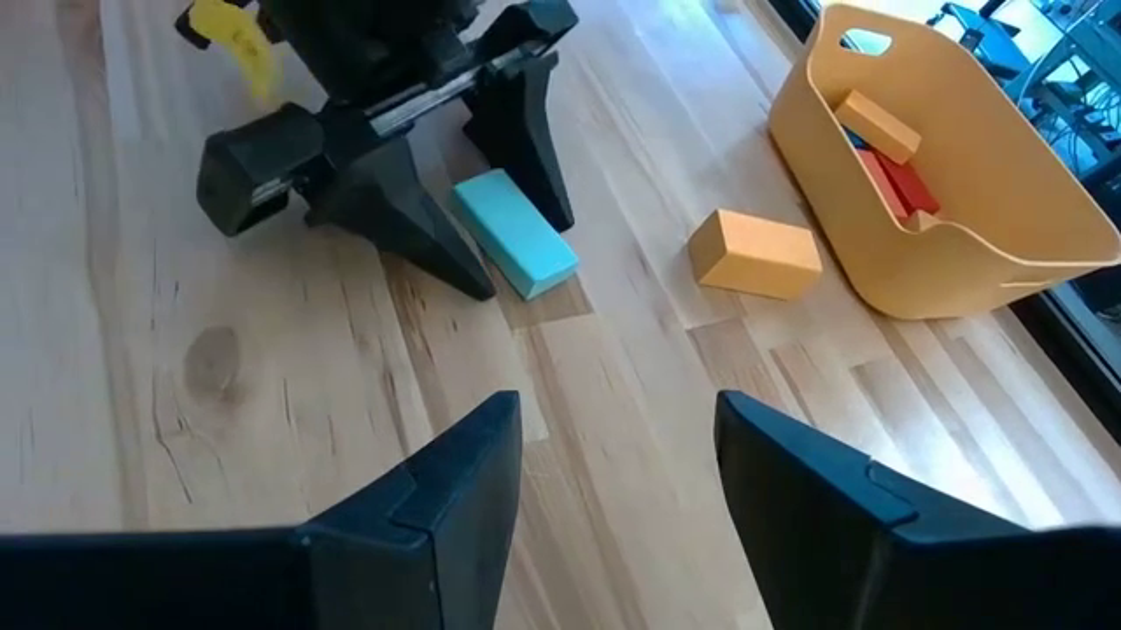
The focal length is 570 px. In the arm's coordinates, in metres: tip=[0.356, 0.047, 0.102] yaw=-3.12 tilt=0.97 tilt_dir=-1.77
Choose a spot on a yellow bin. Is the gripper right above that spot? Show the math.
Yellow bin: pixel (1022, 235)
Where the gripper would land: (500, 536)
Gap right in the image ~ 0.315 m
Gap up in the image ~ 0.197 m
Image right, in the arm's axes = (cos(yaw), sin(yaw)) = (cos(-3.12), sin(-3.12)) = (-1.000, -0.022)
Image up, in the arm's axes = (-sin(yaw), cos(yaw)) = (0.022, -1.000)
Move = gap right * image right + gap up * image up = 0.315 * (-1.000, -0.022) + 0.197 * (0.022, -1.000) = (-0.311, -0.204) m
Goal = tip + move = (0.356, 0.047) + (-0.311, -0.204) = (0.045, -0.157) m
Distance to move = sqrt((-0.311)**2 + (-0.204)**2) = 0.372 m
Lined up (within 0.02 m)? 0.372 >= 0.02, so no
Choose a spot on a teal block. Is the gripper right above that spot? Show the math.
Teal block: pixel (535, 259)
Where the gripper would land: (500, 536)
Gap right in the image ~ 0.004 m
Gap up in the image ~ 0.115 m
Image right, in the arm's axes = (cos(yaw), sin(yaw)) = (cos(-3.12), sin(-3.12)) = (-1.000, -0.022)
Image up, in the arm's axes = (-sin(yaw), cos(yaw)) = (0.022, -1.000)
Move = gap right * image right + gap up * image up = 0.004 * (-1.000, -0.022) + 0.115 * (0.022, -1.000) = (-0.001, -0.115) m
Goal = tip + move = (0.356, 0.047) + (-0.001, -0.115) = (0.355, -0.068) m
Distance to move = sqrt((-0.001)**2 + (-0.115)**2) = 0.115 m
Lined up (within 0.02 m)? 0.115 >= 0.02, so no
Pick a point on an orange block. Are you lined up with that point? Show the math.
Orange block: pixel (754, 254)
Where the gripper would land: (500, 536)
Gap right in the image ~ 0.113 m
Gap up in the image ~ 0.137 m
Image right, in the arm's axes = (cos(yaw), sin(yaw)) = (cos(-3.12), sin(-3.12)) = (-1.000, -0.022)
Image up, in the arm's axes = (-sin(yaw), cos(yaw)) = (0.022, -1.000)
Move = gap right * image right + gap up * image up = 0.113 * (-1.000, -0.022) + 0.137 * (0.022, -1.000) = (-0.110, -0.139) m
Goal = tip + move = (0.356, 0.047) + (-0.110, -0.139) = (0.246, -0.092) m
Distance to move = sqrt((-0.110)**2 + (-0.139)**2) = 0.177 m
Lined up (within 0.02 m)? 0.177 >= 0.02, so no
